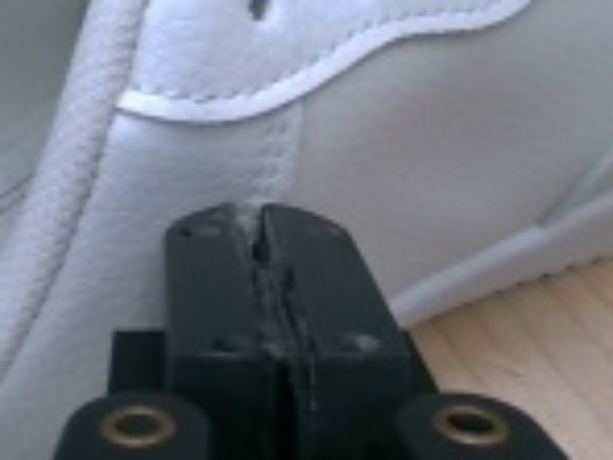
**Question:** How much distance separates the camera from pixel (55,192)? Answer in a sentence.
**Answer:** The camera sees pixel (55,192) at a depth of 9.5 cm.

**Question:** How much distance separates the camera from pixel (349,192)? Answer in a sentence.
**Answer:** The camera sees pixel (349,192) at a depth of 10.3 cm.

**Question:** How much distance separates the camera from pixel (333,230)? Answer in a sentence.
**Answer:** The camera sees pixel (333,230) at a depth of 9.5 cm.

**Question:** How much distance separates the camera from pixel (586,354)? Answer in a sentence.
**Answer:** The camera sees pixel (586,354) at a depth of 17.5 cm.

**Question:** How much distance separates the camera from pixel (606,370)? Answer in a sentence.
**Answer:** The camera sees pixel (606,370) at a depth of 17.3 cm.

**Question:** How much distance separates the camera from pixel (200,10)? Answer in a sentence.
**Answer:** The camera sees pixel (200,10) at a depth of 9.3 cm.

